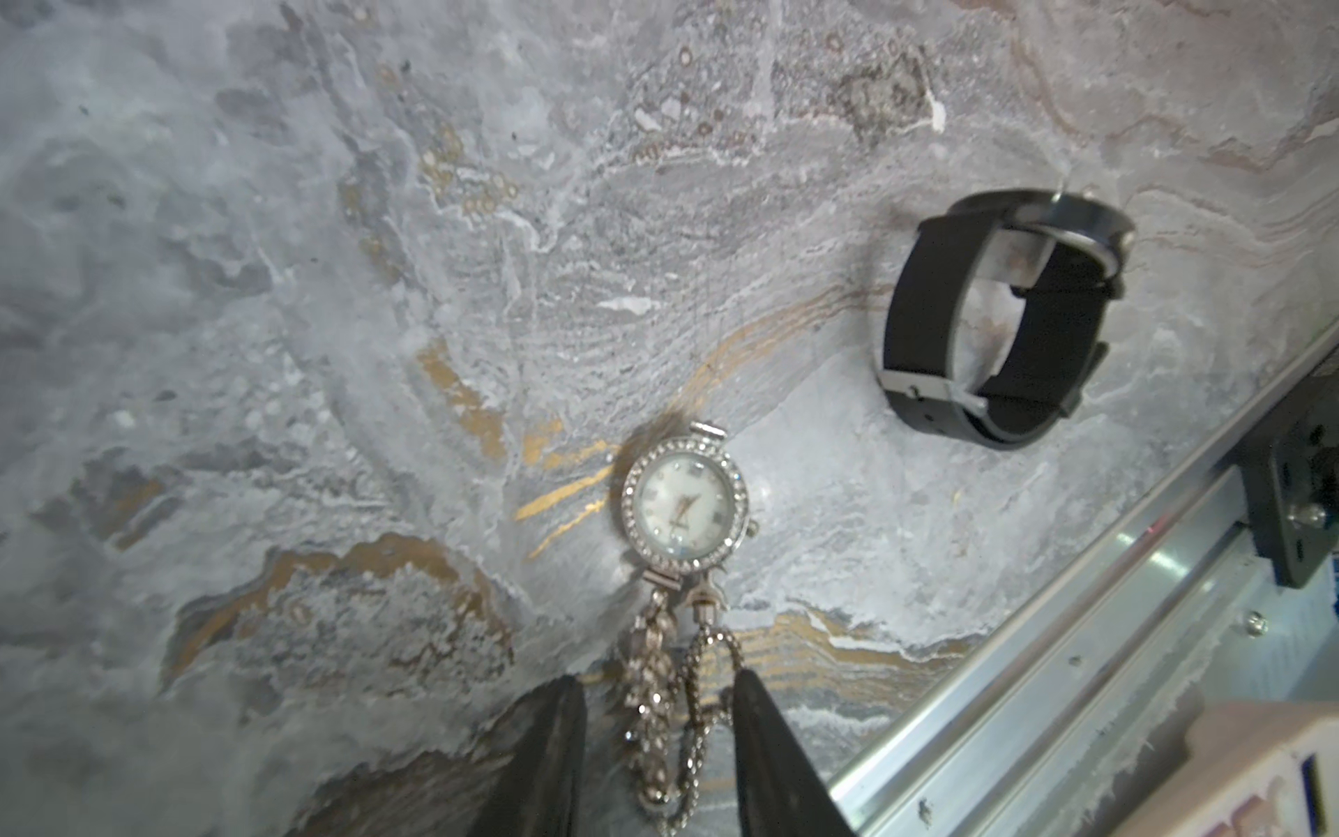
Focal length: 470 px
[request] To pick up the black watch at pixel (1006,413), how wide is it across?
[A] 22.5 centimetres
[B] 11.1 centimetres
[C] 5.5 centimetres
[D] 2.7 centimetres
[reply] C
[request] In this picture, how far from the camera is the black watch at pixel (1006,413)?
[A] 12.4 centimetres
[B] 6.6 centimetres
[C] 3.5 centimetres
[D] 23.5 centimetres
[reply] A
